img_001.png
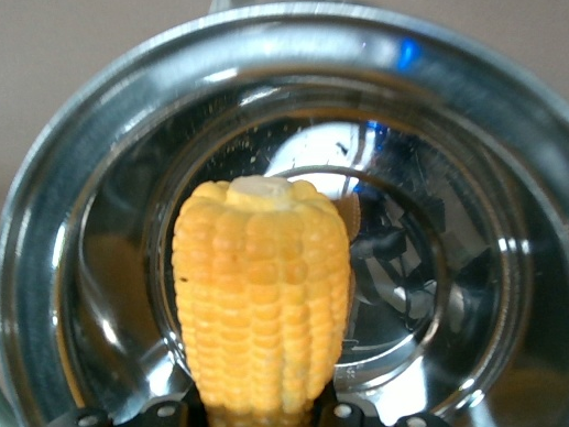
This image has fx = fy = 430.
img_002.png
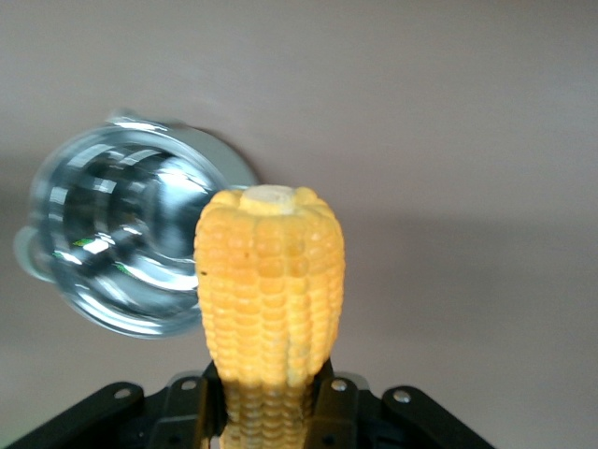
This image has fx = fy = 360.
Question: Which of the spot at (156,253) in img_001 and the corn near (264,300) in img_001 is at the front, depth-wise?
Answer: the corn near (264,300) in img_001

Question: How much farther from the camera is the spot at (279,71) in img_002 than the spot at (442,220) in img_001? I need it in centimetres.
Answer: 25.3cm

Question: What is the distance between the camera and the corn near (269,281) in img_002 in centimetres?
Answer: 10.4cm

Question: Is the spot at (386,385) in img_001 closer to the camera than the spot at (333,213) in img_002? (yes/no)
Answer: yes

